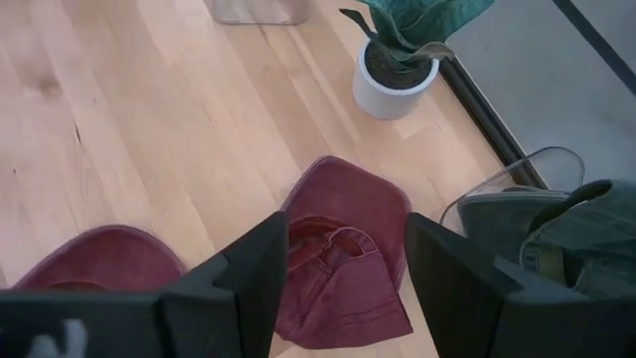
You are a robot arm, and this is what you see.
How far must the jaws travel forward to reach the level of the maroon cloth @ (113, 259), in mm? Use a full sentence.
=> Looking down the gripper's axis, the fingertips are behind the maroon cloth @ (113, 259) by 222 mm.
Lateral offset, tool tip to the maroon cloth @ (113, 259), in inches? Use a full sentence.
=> The lateral offset of the maroon cloth @ (113, 259) from the gripper fingertips is 9.9 in to the left.
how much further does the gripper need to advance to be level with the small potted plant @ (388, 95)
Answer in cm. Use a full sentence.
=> Along where the gripper points, the separation between its tips and the small potted plant @ (388, 95) is 29.1 cm.
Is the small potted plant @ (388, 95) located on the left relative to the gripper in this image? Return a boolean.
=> false
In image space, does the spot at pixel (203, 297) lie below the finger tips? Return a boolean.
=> True.
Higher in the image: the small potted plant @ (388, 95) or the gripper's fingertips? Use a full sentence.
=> In the image, the small potted plant @ (388, 95) appears higher than the gripper's fingertips.
